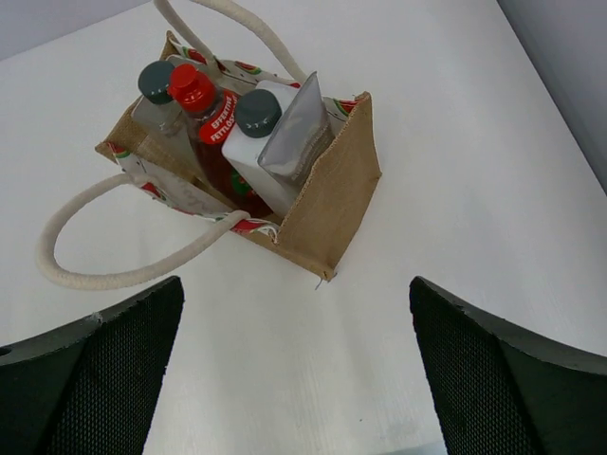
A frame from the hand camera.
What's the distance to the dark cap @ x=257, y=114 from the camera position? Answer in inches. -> 10.7 inches
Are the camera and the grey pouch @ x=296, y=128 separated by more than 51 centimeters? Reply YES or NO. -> NO
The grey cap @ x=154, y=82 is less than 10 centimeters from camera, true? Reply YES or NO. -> NO
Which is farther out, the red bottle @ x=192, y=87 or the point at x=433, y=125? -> the point at x=433, y=125
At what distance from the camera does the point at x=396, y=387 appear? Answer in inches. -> 14.3 inches
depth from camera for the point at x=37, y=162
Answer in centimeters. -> 55.3 centimeters
